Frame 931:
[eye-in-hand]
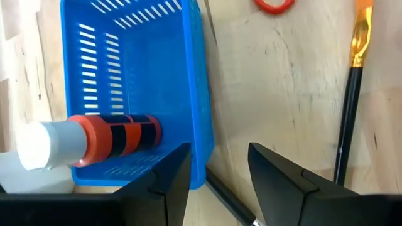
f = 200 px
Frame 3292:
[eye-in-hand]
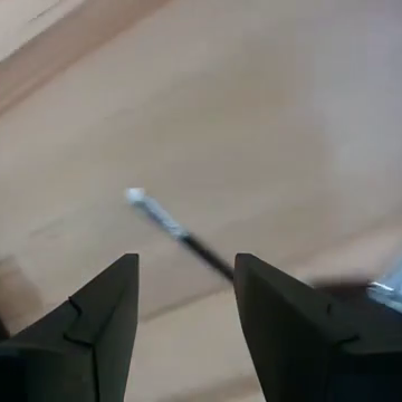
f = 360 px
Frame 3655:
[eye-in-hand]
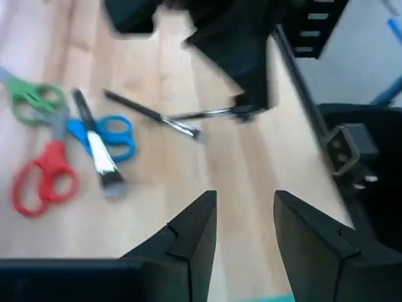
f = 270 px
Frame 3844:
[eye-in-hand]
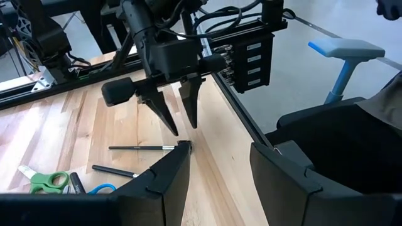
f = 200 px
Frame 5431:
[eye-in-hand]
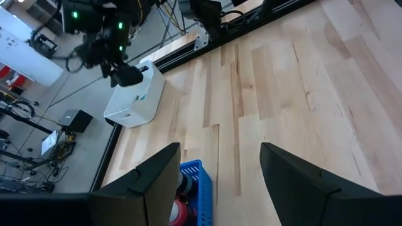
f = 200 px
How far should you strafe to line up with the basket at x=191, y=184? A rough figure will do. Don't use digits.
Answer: left three centimetres
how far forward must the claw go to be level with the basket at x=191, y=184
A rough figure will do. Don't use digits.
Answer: nineteen centimetres
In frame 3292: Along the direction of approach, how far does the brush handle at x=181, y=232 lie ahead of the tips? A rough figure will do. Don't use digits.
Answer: nine centimetres
